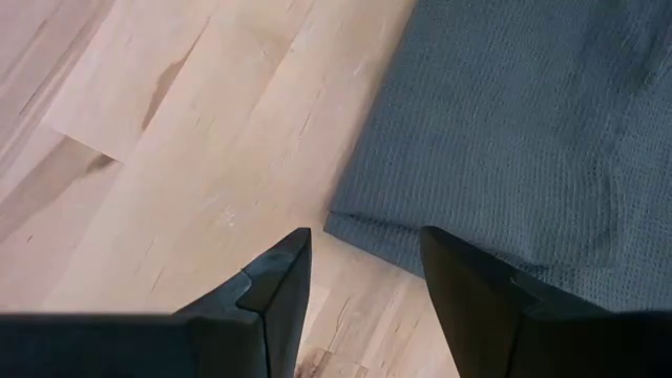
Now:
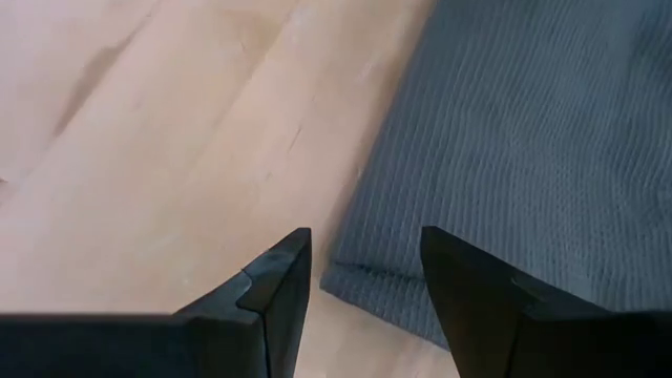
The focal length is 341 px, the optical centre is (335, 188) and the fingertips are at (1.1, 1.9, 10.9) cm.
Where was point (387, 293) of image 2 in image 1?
[372, 235]
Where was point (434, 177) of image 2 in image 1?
[405, 152]
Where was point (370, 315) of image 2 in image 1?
[360, 250]
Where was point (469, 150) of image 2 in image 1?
[434, 130]
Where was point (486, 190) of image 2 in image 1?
[447, 160]
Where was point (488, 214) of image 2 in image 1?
[447, 177]
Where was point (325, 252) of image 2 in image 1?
[328, 204]
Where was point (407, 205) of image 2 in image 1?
[385, 172]
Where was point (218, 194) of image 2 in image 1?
[251, 167]
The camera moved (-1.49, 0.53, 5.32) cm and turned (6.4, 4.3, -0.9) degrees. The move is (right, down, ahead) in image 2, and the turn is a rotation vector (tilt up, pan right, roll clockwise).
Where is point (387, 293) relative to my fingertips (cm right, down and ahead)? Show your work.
Same point in image 1: (372, 235)
Lens distortion: small
Corrected for the turn = (372, 235) rotated by (-6.4, -4.3, 0.9) degrees = (346, 275)
Parallax in x = 346 - 387 = -41 px
Pixels from centre = 346 - 335 = 11 px
Depth = (focal length * move right - pixels from centre * move ahead) / parallax = (341 * (-1.49) - 11 * 5.32) / (-41) = (-508.09 - 58.52) / (-41) = -566.61 / (-41) = 13.8 cm
Right of the camera = (x - centre x) * depth / focal length = (387 - 335) * 13.8 / 341 = 2.1 cm
Down from the camera = (y - centre y) * depth / focal length = (293 - 188) * 13.8 / 341 = 4.2 cm
Offset = (right, down, depth) - fingertips = (2.1, 4.2, 13.8) - (1.1, 1.9, 10.9) = (1.0, 2.3, 2.9) cm
Would the fingertips close on that exact spot? no
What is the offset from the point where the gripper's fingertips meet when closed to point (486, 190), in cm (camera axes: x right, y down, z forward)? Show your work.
Same point in image 1: (447, 160)
Lens distortion: small
Corrected for the turn = (447, 160) rotated by (-6.4, -4.3, 0.9) degrees = (419, 200)
Parallax in x = 419 - 486 = -67 px
Pixels from centre = 419 - 335 = 84 px
Depth = (focal length * move right - pixels from centre * move ahead) / parallax = (341 * (-1.49) - 84 * 5.32) / (-67) = (-508.09 - 446.88) / (-67) = -954.97 / (-67) = 14.3 cm
Right of the camera = (x - centre x) * depth / focal length = (486 - 335) * 14.3 / 341 = 6.3 cm
Down from the camera = (y - centre y) * depth / focal length = (190 - 188) * 14.3 / 341 = 0.1 cm
Offset = (right, down, depth) - fingertips = (6.3, 0.1, 14.3) - (1.1, 1.9, 10.9) = (5.2, -1.8, 3.4) cm
Would the fingertips close on that exact spot? no
